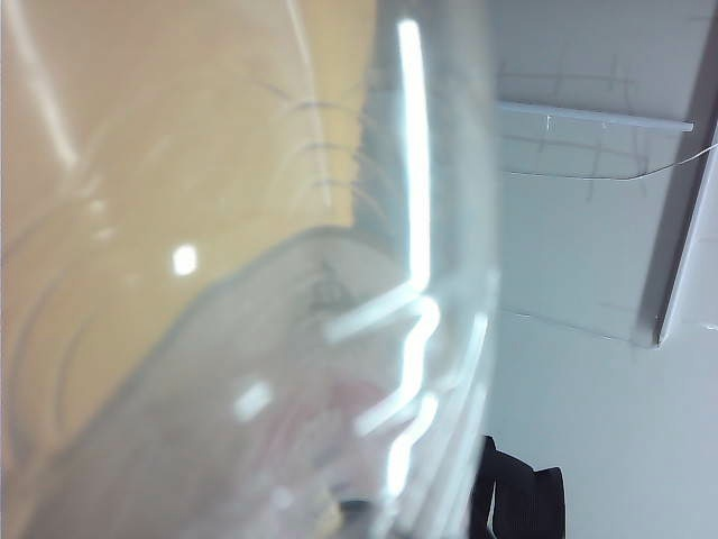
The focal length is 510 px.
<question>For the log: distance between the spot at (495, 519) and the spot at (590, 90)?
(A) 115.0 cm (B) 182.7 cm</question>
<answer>(A)</answer>
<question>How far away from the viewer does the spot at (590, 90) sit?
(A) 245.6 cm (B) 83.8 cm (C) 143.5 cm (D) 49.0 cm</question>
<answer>(C)</answer>
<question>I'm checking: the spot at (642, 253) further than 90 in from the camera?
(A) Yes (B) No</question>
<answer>(B)</answer>
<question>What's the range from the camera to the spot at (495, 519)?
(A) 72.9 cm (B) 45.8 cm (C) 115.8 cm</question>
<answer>(C)</answer>
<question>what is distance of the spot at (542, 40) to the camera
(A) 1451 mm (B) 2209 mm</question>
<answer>(A)</answer>
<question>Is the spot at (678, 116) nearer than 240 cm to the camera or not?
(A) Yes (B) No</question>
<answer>(A)</answer>
